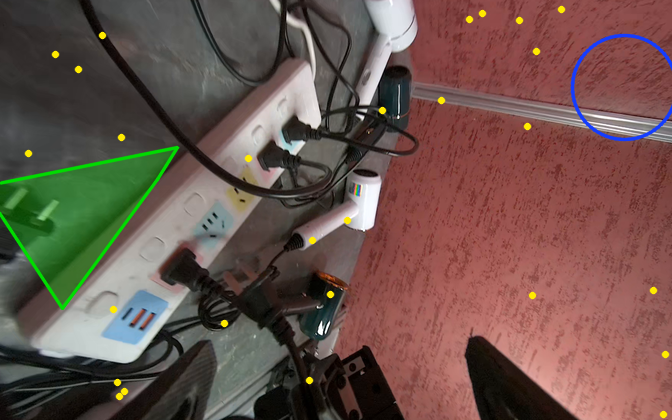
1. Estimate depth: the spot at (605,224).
0.655 meters
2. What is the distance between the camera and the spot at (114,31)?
0.160 meters
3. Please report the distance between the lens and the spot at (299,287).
0.514 meters
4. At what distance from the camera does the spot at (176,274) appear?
0.205 meters
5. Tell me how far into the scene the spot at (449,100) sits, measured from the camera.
0.815 meters
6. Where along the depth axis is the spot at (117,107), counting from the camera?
0.173 meters
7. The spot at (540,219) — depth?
0.708 meters
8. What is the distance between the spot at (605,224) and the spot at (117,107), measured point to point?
0.976 meters
